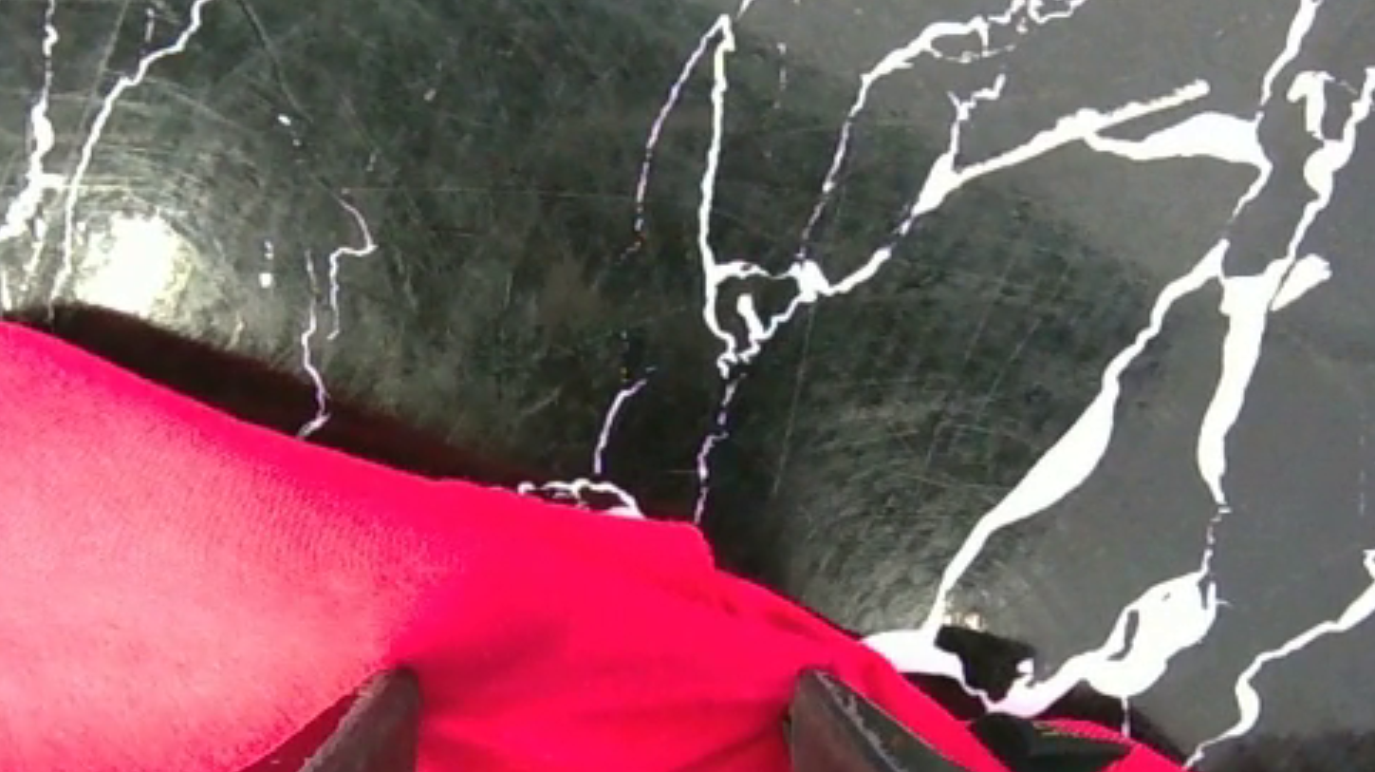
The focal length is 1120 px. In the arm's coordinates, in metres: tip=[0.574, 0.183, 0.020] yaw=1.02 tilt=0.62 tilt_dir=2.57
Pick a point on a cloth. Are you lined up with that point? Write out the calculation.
Cloth: at (15, 593)
Where the gripper would land, going straight down: (598, 695)
Gap right in the picture ≈ -0.074 m
Gap up in the picture ≈ 0.017 m
Picture right, in the arm's axes = (cos(yaw), sin(yaw)) = (cos(1.02), sin(1.02)) = (0.523, 0.852)
Picture up, in the arm's axes = (-sin(yaw), cos(yaw)) = (-0.852, 0.523)
Move = gap right × picture right + gap up × picture up = -0.074 × (0.523, 0.852) + 0.017 × (-0.852, 0.523) = (-0.053, -0.054) m
Target = tip + move = (0.574, 0.183) + (-0.053, -0.054) = (0.521, 0.129) m
Length of the move = √((-0.053)² + (-0.054)²) = 0.076 m
Lined up (within 0.02 m)? 0.076 ≥ 0.02, so no
